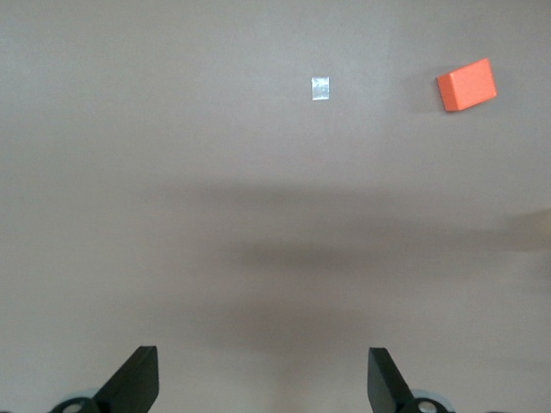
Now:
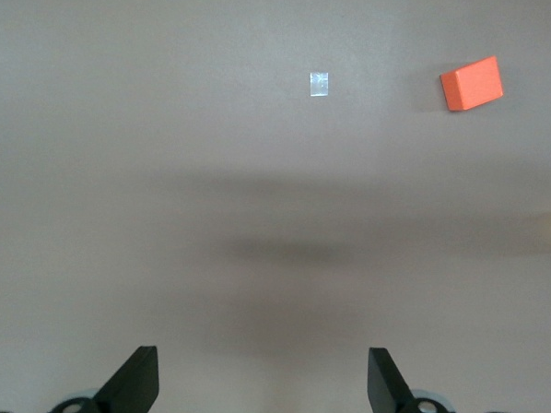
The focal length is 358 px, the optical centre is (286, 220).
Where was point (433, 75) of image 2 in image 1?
[429, 77]
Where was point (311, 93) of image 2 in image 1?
[313, 97]
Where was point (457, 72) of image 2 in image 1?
[452, 74]
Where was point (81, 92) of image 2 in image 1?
[96, 100]
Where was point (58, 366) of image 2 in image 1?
[72, 363]
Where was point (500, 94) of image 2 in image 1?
[494, 95]
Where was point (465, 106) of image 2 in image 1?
[460, 107]
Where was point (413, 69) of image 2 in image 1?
[410, 72]
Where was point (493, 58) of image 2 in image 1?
[486, 60]
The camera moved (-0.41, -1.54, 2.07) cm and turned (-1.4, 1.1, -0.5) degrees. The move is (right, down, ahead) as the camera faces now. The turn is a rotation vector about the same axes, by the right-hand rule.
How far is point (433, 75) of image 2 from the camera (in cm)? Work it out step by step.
Match in image 1: (429, 77)
Lens distortion: small
Corrected for the turn = (429, 77) rotated by (1.4, -1.1, 0.5) degrees = (424, 69)
Parallax in x = 424 - 433 = -9 px, too small to triangulate
Depth by eye: about 47.5 cm
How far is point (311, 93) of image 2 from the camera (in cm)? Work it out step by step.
Match in image 1: (313, 97)
Lens distortion: small
Corrected for the turn = (313, 97) rotated by (1.4, -1.1, 0.5) degrees = (307, 88)
Parallax in y = 88 - 93 = -5 px, too small to triangulate
Depth by eye: about 48.6 cm
